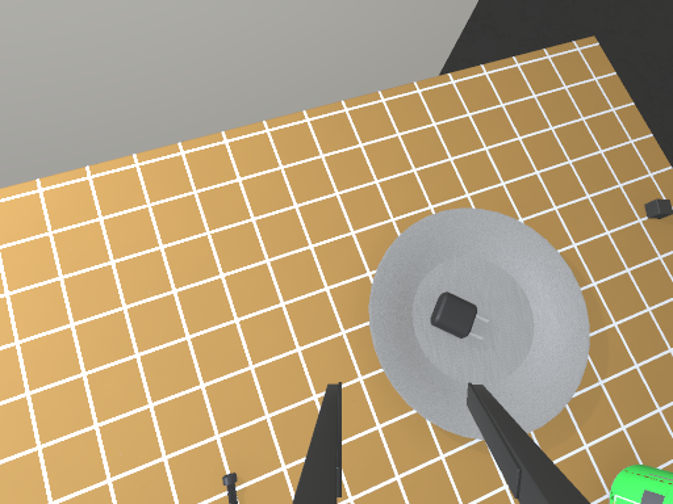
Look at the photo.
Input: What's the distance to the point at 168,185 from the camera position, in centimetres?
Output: 45.2 centimetres
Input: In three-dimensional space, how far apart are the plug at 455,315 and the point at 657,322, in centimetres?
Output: 24.7 centimetres
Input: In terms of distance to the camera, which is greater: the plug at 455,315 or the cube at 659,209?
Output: the cube
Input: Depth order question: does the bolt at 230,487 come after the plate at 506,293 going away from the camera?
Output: nope
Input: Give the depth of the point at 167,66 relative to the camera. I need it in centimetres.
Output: 66.4 centimetres
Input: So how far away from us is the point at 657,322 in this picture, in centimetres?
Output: 48.1 centimetres
